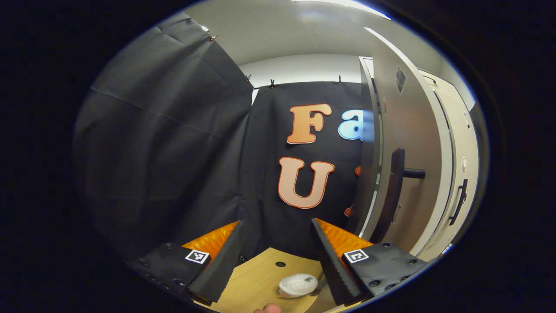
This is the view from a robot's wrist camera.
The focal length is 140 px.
How much greater is the camera distance to the point at (x=249, y=124) than to the point at (x=214, y=128)? (Unit: inches) Answer in a sentence.
Along the depth axis, the point at (x=249, y=124) lies beyond the point at (x=214, y=128) by 10.2 inches.
What's the distance from my viewpoint to the point at (x=249, y=148)? (Unit: inches) Answer in a sentence.
The point at (x=249, y=148) lies at roughly 34.7 inches from the camera.
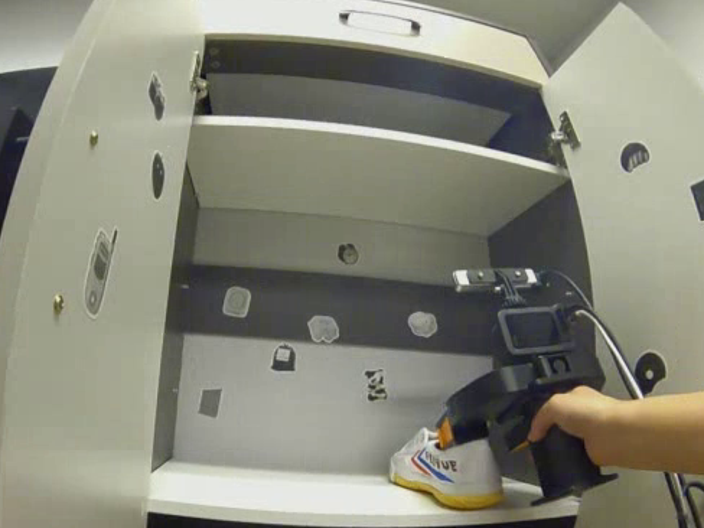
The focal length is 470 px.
What's the distance from my viewpoint to the point at (x=107, y=123)? (Unit: inches) Answer in a sentence.
The point at (x=107, y=123) lies at roughly 8.7 inches from the camera.
